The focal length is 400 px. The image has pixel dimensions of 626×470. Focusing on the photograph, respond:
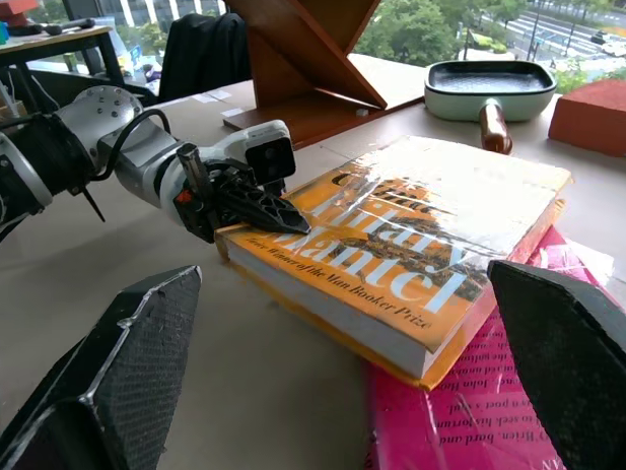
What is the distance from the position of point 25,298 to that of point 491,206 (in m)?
0.376

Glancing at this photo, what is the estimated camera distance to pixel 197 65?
0.988m

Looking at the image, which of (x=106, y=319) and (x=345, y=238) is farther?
(x=345, y=238)

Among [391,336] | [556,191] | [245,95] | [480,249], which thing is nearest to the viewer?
[391,336]

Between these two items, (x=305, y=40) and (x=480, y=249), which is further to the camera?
(x=305, y=40)

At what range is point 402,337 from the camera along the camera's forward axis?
183 mm

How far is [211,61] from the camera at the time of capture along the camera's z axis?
0.992 m

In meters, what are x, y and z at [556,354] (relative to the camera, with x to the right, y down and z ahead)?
(0.044, 0.022, 0.073)

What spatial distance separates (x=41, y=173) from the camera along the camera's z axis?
1.045ft

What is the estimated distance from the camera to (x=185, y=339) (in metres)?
0.089

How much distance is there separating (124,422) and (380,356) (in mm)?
157

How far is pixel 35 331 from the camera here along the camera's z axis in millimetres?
304

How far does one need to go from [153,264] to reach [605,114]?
49.5 centimetres

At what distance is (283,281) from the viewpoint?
0.238 metres

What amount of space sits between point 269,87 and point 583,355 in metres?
0.657

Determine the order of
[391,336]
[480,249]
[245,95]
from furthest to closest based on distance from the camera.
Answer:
[245,95]
[480,249]
[391,336]

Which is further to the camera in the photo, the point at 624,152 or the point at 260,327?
the point at 624,152

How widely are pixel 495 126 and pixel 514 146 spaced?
0.197 feet

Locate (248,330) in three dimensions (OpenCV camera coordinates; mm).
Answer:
(-47, 70, 292)

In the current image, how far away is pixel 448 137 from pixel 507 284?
0.471 meters

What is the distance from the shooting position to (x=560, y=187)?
0.284m

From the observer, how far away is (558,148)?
471mm

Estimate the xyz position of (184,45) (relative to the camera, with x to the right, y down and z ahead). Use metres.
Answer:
(-0.324, -0.477, 0.992)
